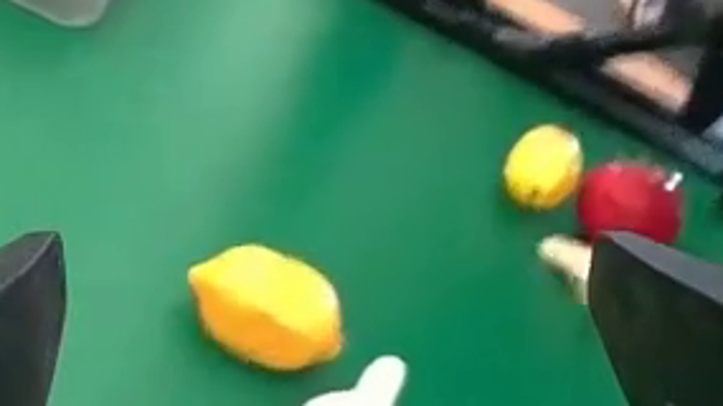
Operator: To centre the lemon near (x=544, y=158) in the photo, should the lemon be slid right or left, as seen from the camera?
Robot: Left
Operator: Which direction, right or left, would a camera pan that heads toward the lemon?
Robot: Right
